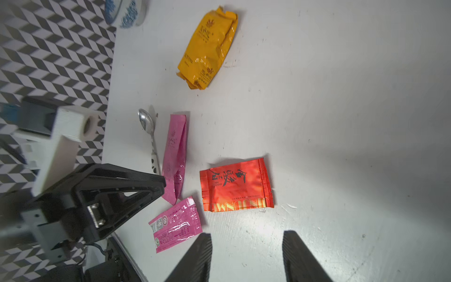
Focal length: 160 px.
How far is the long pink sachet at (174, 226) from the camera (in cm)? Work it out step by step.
True size ~ 5.4 cm
Opposite edges: (167, 210), (182, 241)
Apparent size = sqrt((182 - 167)**2 + (241 - 210)**2) = 34 px
Distance = focal length * true size / apparent size = 160 * 5.4 / 34 = 25.4 cm
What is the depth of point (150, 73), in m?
0.34
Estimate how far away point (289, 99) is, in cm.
16.9
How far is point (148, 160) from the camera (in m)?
0.33
